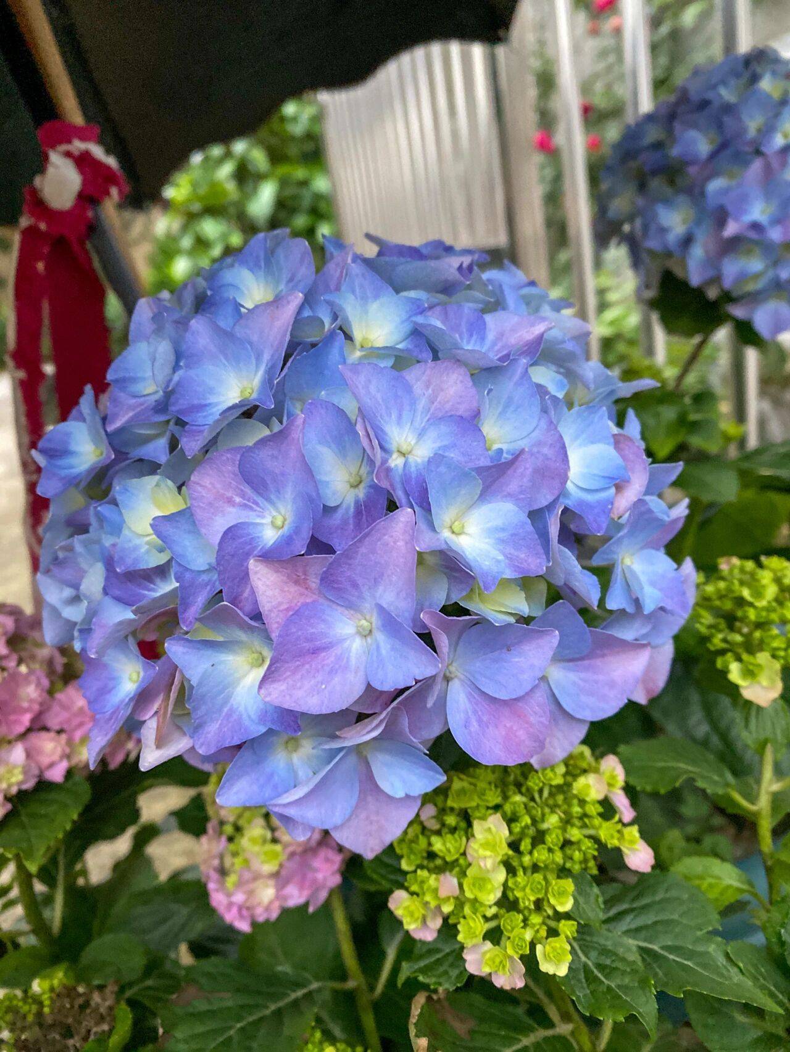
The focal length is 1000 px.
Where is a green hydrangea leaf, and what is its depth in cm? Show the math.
Position in the image: (678, 938)
Opposite edges: (607, 886), (775, 1010)
Apparent size = √((775 − 607)² + (1010 − 886)²) = 209 px
Physical size ≈ 7.7 cm
Distance = focal length × physical size ÷ apparent size = 1000 × 7.7 ÷ 209 = 36.8 cm
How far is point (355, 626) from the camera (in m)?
0.31
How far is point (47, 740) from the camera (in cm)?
44.2
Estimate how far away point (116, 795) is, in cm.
51.2
